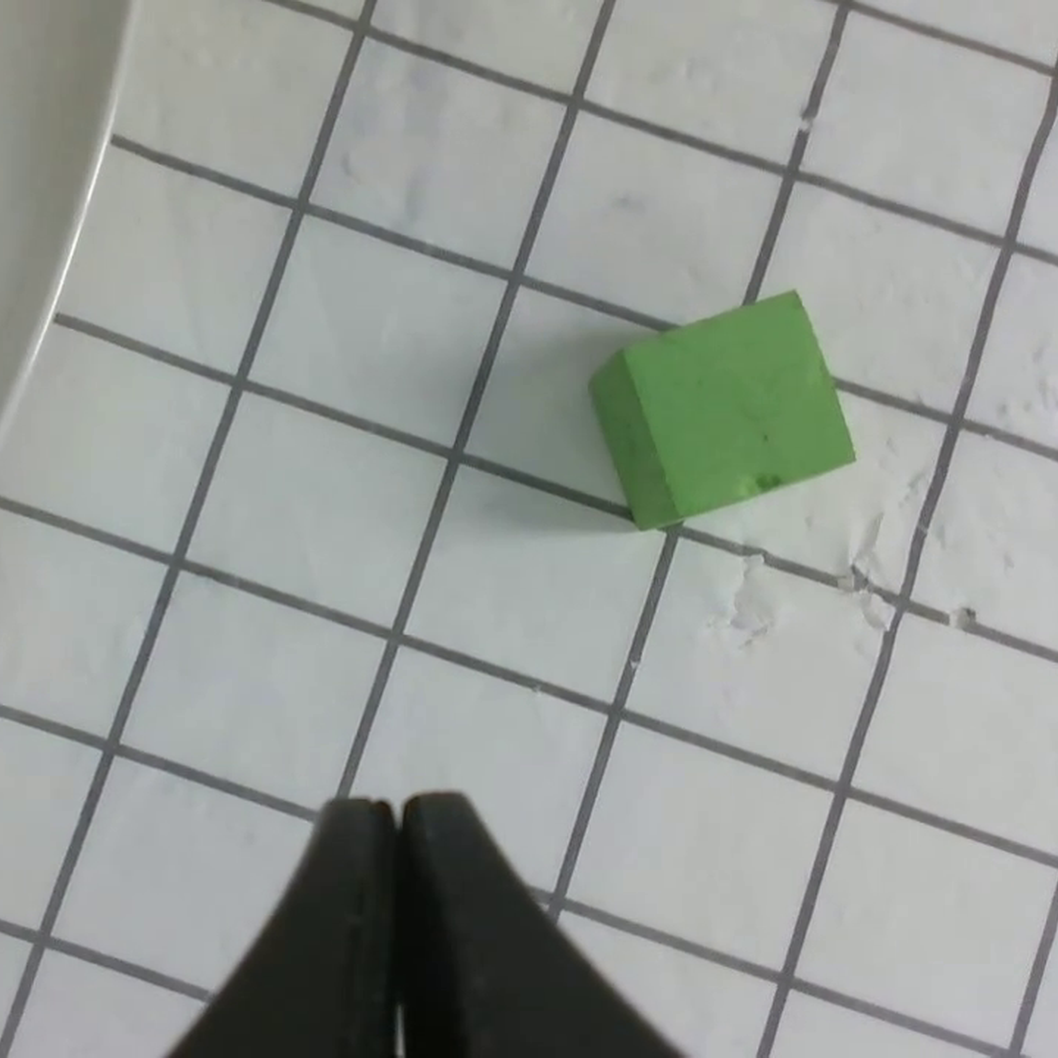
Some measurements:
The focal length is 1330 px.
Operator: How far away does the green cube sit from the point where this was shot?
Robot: 0.248 m
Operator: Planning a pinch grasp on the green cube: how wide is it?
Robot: 0.045 m
